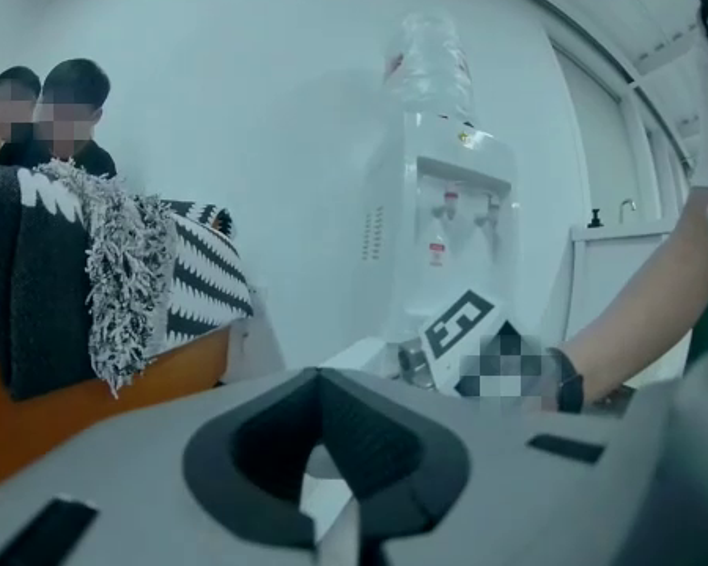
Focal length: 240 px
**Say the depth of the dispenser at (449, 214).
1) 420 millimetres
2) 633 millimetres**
1

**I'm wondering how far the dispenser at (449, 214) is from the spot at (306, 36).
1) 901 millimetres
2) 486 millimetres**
1

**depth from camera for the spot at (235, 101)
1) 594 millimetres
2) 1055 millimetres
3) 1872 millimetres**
1

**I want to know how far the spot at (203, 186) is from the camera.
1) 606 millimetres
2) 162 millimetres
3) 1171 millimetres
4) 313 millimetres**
1

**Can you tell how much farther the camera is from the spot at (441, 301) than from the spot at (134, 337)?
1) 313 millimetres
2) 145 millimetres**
1

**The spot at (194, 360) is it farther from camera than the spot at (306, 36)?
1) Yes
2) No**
2

